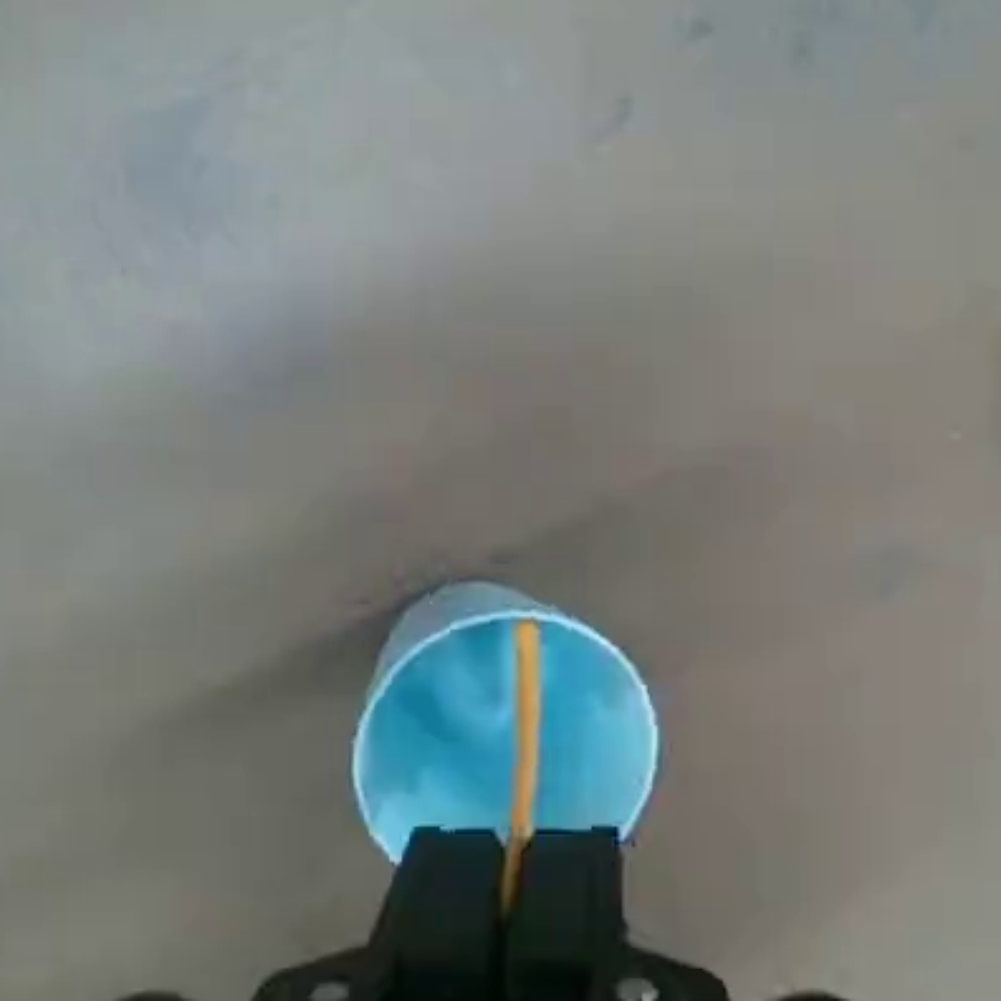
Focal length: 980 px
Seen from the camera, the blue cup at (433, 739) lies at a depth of 31.0 centimeters.
